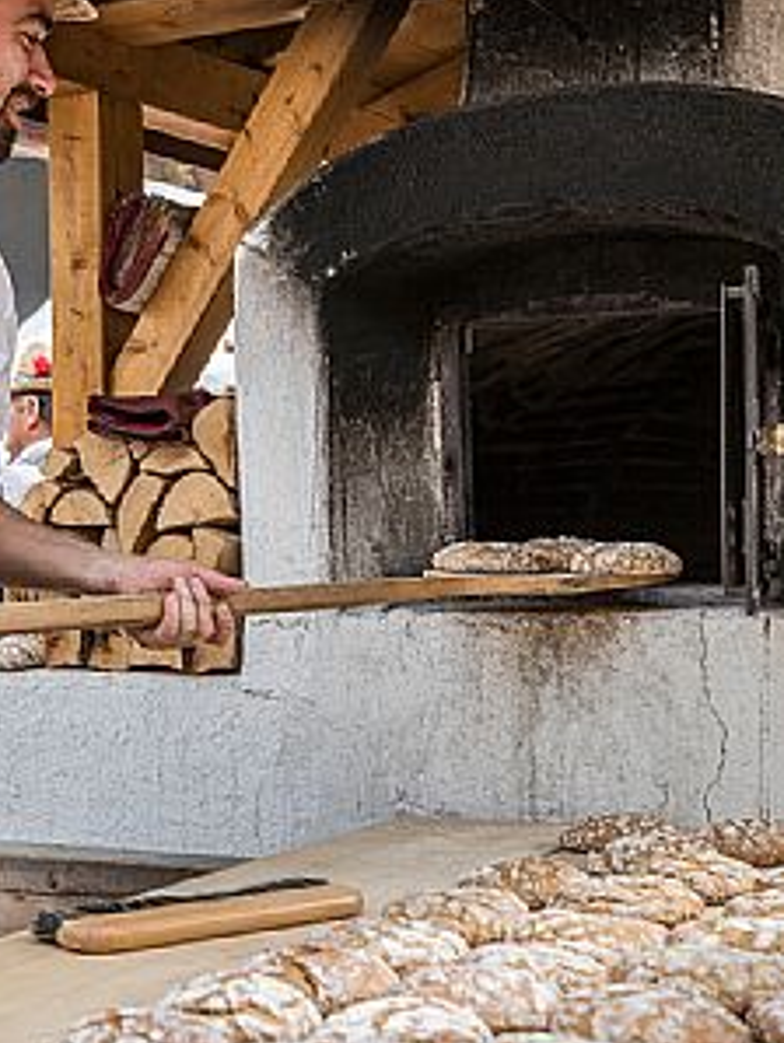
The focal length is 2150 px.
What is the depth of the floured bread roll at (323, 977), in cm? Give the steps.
Endpoints: (263, 958), (398, 985)
Real size ≈ 14.4 cm
Apparent size = √((398 - 263)² + (985 - 958)²) = 138 px
Depth = focal length · real size / apparent size = 2150 · 14.4 / 138 = 224.3 cm
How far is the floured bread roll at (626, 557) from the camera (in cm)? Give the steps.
Endpoints: (570, 559), (681, 559)
Real size ≈ 19.3 cm
Apparent size = 681 - 570 = 111 px
Depth = focal length · real size / apparent size = 2150 · 19.3 / 111 = 373.8 cm
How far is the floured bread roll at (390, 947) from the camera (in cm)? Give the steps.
Endpoints: (309, 939), (465, 939)
Real size ≈ 17.5 cm
Apparent size = 465 - 309 = 156 px
Depth = focal length · real size / apparent size = 2150 · 17.5 / 156 = 241.2 cm
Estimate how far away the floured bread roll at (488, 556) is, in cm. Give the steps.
Endpoints: (424, 571), (536, 569)
Real size ≈ 19.7 cm
Apparent size = √((536 - 424)² + (571 - 569)²) = 112 px
Depth = focal length · real size / apparent size = 2150 · 19.7 / 112 = 378.2 cm
